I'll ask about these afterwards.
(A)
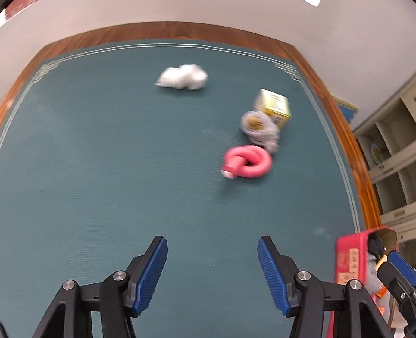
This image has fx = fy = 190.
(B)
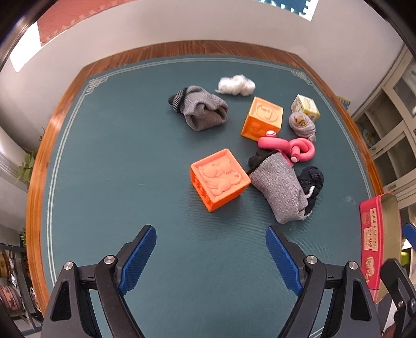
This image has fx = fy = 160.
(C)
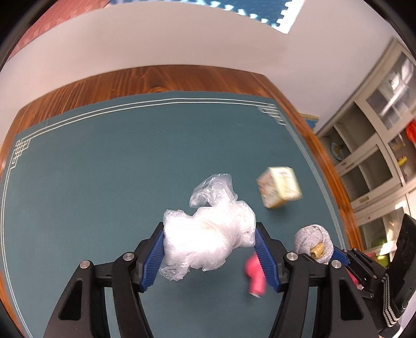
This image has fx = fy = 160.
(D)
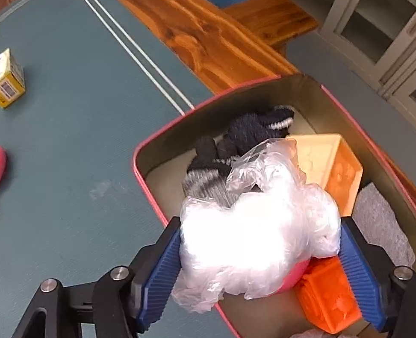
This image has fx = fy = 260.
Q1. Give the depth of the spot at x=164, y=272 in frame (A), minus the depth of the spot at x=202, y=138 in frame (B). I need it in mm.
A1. -77 millimetres.

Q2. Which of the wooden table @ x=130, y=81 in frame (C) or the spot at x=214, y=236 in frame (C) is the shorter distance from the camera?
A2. The spot at x=214, y=236 in frame (C).

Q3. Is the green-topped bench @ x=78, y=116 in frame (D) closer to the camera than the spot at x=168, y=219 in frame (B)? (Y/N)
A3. N.

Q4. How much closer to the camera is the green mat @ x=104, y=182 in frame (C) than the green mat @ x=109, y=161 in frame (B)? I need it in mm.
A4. 36 millimetres.

